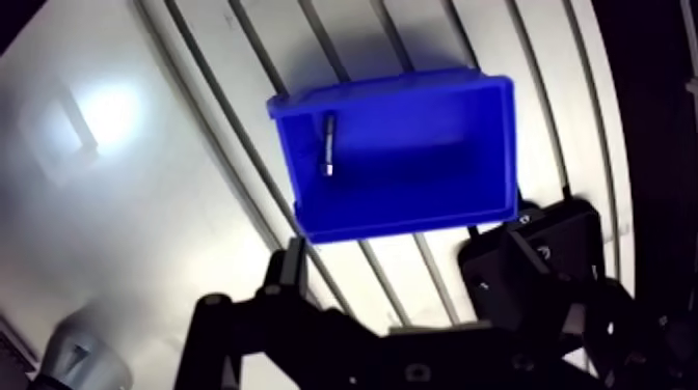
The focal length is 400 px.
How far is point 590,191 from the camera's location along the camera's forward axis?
326 mm

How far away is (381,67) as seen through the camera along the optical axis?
29.9 centimetres

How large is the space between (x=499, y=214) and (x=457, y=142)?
7.6 centimetres

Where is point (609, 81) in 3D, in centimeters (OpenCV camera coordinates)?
(24.2, -10.4, 27.8)

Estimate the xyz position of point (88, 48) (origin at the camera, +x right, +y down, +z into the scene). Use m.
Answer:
(-0.224, -0.138, 0.295)

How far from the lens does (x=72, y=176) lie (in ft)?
1.170

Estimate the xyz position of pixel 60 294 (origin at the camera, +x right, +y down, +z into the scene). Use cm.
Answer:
(-37.3, 13.0, 44.0)

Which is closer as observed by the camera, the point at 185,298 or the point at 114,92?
the point at 114,92

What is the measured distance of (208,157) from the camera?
1.093 feet

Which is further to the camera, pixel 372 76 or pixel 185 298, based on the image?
pixel 185 298

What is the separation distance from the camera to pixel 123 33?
288 millimetres

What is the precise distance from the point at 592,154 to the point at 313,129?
25.6 cm

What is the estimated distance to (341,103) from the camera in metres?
0.251

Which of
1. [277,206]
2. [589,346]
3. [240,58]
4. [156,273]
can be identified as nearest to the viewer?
[589,346]

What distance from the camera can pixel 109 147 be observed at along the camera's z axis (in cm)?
33.8

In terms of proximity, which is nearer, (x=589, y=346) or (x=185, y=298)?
(x=589, y=346)

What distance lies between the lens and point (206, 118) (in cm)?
33.2

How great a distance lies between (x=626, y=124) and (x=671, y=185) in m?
0.364

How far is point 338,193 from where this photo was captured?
0.329 metres

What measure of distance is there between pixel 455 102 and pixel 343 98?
0.335 feet

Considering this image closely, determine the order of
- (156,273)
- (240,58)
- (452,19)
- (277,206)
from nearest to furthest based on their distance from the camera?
(452,19) < (240,58) < (277,206) < (156,273)

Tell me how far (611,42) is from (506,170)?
1069 mm

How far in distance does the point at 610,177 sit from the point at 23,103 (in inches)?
24.00
